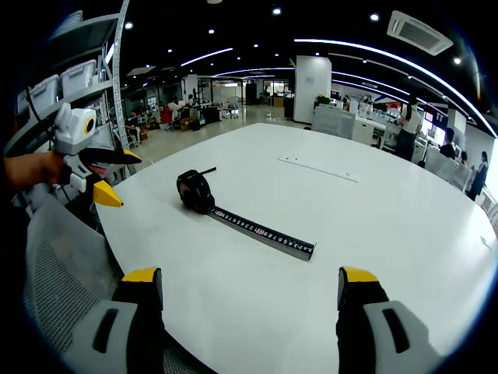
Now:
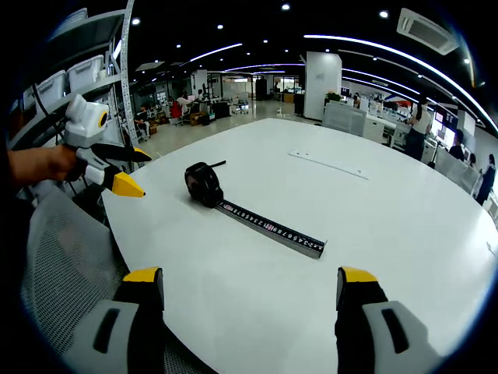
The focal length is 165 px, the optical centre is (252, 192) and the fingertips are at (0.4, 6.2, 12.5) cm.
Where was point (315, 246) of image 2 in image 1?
[305, 249]
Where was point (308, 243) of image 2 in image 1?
[298, 246]
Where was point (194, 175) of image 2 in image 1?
[186, 183]
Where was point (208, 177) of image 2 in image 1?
[200, 184]
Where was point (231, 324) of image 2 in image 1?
[226, 325]
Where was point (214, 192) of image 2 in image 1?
[206, 198]
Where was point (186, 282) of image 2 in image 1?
[181, 286]
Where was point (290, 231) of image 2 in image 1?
[280, 235]
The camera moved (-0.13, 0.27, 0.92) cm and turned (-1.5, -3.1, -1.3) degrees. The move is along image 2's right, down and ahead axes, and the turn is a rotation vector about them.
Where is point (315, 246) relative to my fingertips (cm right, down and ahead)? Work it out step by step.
In image 1: (305, 249)
Lens distortion: small
With the camera's turn undone = (305, 249) rotated by (1.5, 3.1, 1.3) degrees = (313, 247)
Disparity in x = 313 - 315 = -2 px, too small to triangulate
Estimated depth ≈ 24.1 cm
Right of the camera ≈ 10.3 cm
Down from the camera ≈ 8.7 cm
Offset = (right, down, depth) - fingertips = (10.3, 8.7, 24.1) - (0.4, 6.2, 12.5) = (9.9, 2.5, 11.6) cm
Between the fingers? no
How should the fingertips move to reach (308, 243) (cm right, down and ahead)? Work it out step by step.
In image 1: (298, 246)
Lens distortion: small
With the camera's turn undone = (298, 246) rotated by (1.5, 3.1, 1.3) degrees = (306, 243)
Disparity in x = 306 - 308 = -2 px, too small to triangulate
Estimated depth ≈ 24.8 cm
Right of the camera ≈ 9.2 cm
Down from the camera ≈ 8.3 cm
Offset = (right, down, depth) - fingertips = (9.2, 8.3, 24.8) - (0.4, 6.2, 12.5) = (8.8, 2.1, 12.3) cm
Between the fingers? no
